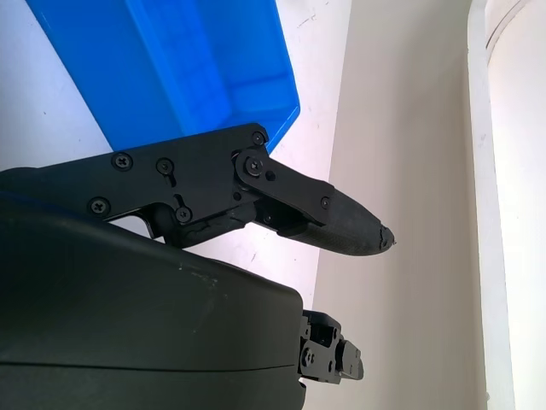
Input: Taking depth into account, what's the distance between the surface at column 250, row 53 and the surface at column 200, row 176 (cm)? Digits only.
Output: 23.2
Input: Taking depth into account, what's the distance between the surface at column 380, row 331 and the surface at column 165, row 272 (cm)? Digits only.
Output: 44.6
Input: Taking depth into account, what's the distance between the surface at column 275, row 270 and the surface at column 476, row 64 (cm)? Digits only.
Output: 38.5
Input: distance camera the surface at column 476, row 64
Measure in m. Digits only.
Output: 0.451
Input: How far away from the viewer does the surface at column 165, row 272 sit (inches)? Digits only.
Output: 2.4
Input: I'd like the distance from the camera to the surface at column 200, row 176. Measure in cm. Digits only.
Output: 8.0
